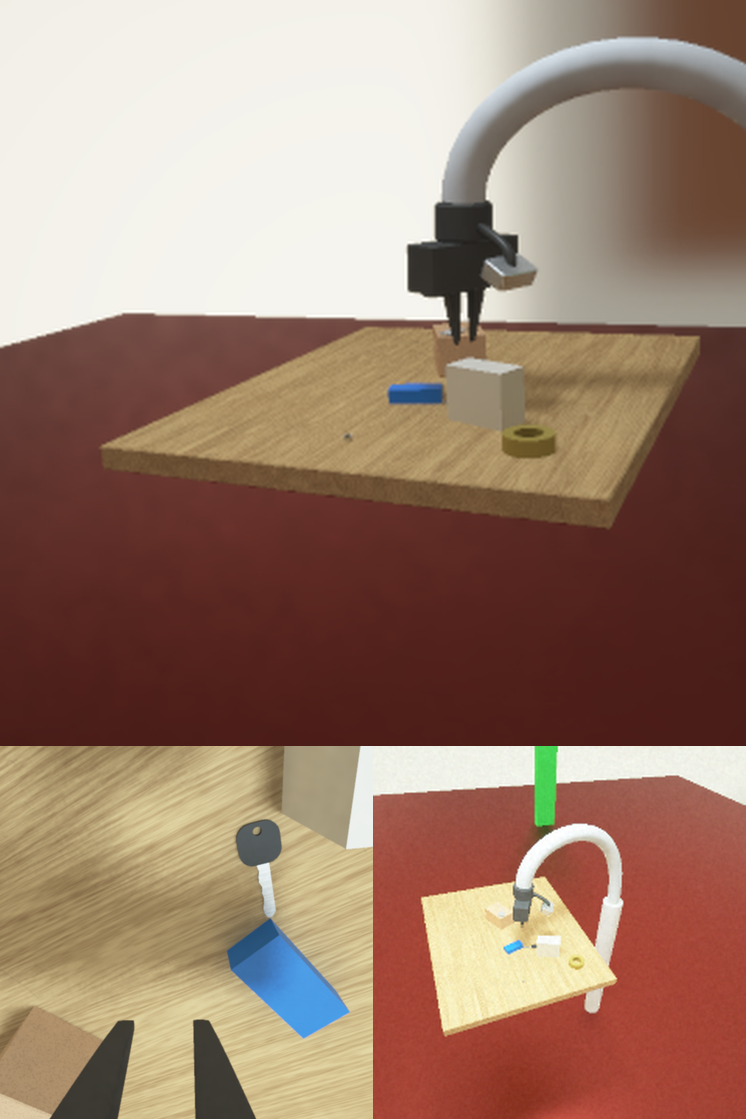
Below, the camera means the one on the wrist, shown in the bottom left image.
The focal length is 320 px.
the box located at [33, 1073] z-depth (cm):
16.9
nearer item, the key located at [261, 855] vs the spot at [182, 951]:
key located at [261, 855]
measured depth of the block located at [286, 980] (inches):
6.6
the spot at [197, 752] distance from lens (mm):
133
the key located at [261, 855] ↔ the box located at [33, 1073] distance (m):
0.164
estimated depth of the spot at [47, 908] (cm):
16.8
